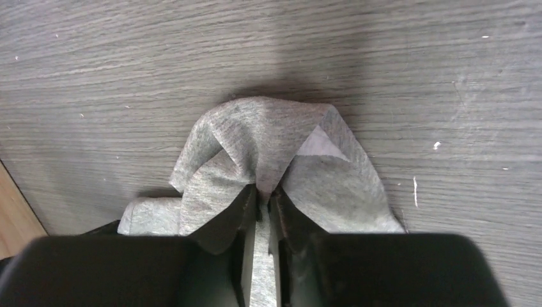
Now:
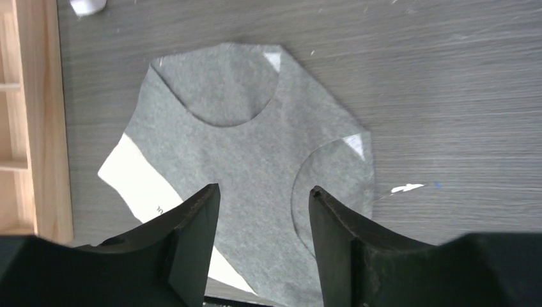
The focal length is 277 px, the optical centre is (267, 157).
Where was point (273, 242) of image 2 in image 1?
out of view
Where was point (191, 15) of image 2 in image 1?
[136, 33]
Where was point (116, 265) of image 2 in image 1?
on the gripper
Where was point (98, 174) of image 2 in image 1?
hidden
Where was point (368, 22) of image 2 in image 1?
out of view
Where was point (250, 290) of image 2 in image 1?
out of view
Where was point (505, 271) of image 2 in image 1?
on the gripper
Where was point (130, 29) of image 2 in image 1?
[36, 57]
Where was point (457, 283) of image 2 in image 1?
on the gripper
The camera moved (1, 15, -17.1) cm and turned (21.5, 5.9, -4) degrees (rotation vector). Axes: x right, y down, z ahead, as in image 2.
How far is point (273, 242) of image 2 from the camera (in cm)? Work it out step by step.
In image 1: out of view, so can't triangulate
Depth ≈ 32.2 cm
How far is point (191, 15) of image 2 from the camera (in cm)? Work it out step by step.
In image 1: (136, 33)
Lens distortion: small
Corrected for the turn = (136, 33) rotated by (-21.5, -5.9, 4) degrees = (119, 132)
Parallax in y = 132 − 15 = 117 px
Pixels from centre = 132 − 157 = -25 px
Depth = (focal length × move down − pixels from centre × move ahead) / parallax = (277 × 15 − (-25) × (-17.1)) / 117 = (4155 − 427.5) / 117 = 3727.5 / 117 = 31.9 cm
